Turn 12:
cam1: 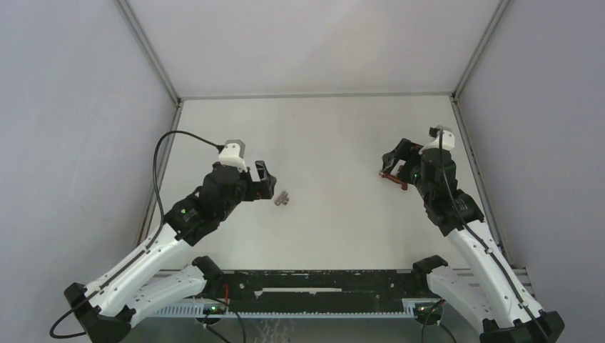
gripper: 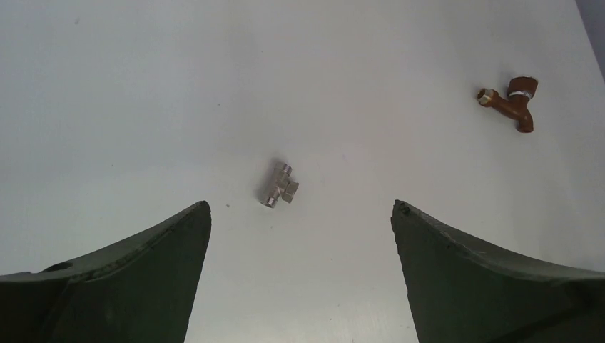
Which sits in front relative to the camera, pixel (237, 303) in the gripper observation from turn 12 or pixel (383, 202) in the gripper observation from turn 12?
Pixel (237, 303) in the gripper observation from turn 12.
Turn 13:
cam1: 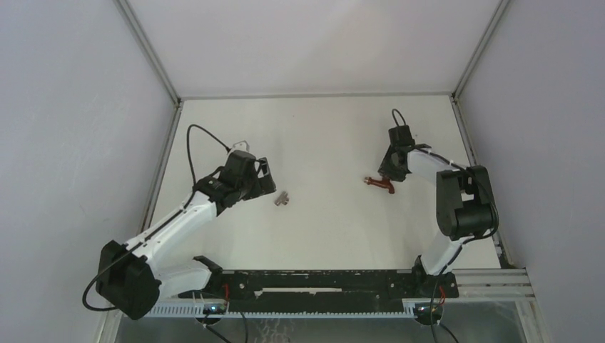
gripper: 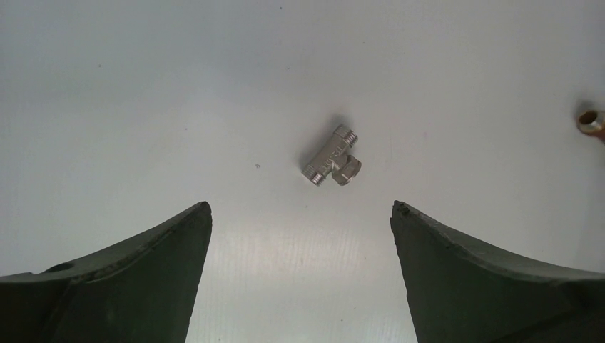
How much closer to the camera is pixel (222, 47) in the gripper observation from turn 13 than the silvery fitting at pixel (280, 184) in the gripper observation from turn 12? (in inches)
5.0 inches.
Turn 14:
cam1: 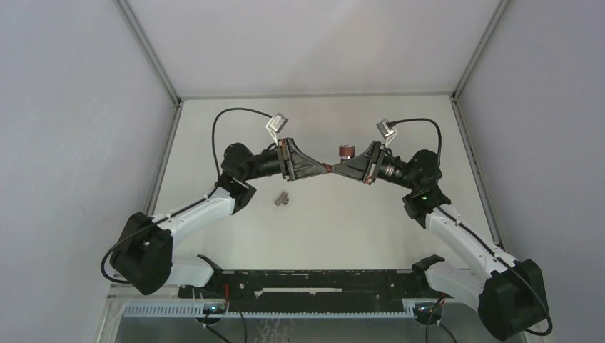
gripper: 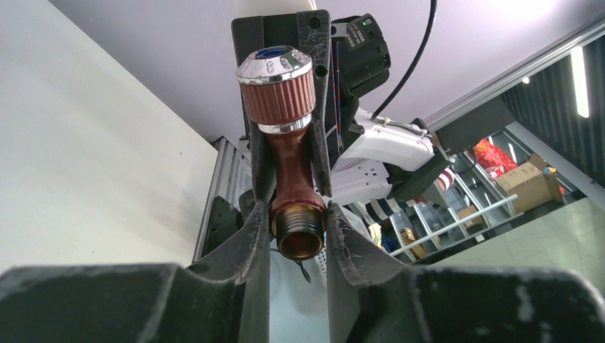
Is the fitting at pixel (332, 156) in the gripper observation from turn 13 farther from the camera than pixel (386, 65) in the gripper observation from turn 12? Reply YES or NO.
NO.
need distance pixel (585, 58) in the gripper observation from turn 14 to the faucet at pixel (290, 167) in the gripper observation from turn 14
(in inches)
Around 139.1 inches.
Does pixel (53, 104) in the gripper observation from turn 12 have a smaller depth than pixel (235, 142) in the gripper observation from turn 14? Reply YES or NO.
YES.
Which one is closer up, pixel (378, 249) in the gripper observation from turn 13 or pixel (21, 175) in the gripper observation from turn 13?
Pixel (21, 175) in the gripper observation from turn 13.
